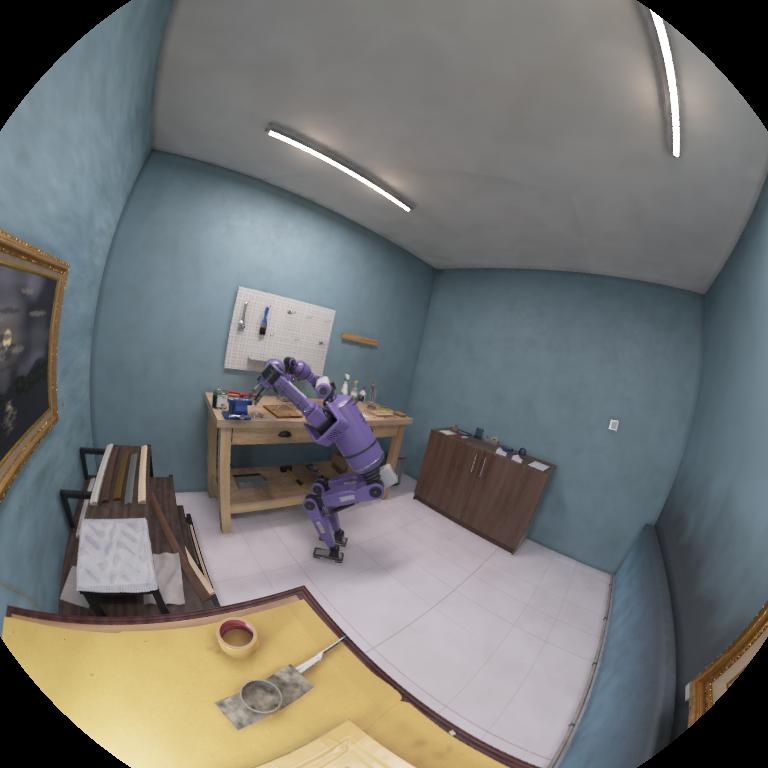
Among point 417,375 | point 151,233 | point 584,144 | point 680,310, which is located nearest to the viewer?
point 584,144

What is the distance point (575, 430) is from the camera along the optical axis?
6.585ft

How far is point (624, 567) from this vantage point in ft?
4.345

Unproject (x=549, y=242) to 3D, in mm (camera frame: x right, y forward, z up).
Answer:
(1320, 1737, 1129)

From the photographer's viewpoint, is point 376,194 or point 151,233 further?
point 376,194

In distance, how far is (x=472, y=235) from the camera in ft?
6.837

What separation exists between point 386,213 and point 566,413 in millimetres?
2337

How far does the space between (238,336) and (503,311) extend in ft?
8.061

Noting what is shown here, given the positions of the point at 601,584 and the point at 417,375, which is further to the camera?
the point at 417,375

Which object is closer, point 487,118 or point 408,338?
point 487,118

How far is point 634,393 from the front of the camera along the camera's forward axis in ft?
5.369

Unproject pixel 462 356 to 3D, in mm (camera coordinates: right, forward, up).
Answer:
(853, 2920, 299)

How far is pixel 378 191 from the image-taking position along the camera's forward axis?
5.265ft

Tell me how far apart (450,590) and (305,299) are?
8.161ft

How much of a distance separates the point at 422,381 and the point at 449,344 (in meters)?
0.556

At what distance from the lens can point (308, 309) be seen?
2220 mm

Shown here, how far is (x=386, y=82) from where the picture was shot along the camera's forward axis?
678mm

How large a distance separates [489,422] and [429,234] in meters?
1.916

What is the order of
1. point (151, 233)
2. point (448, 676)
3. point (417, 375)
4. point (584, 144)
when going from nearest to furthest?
point (584, 144), point (448, 676), point (151, 233), point (417, 375)

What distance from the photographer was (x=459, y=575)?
1632 millimetres

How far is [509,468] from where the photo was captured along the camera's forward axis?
80.20 inches

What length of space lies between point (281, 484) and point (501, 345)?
7.865 feet

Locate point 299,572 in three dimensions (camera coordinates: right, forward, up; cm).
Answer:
(-53.1, 140.8, -118.5)
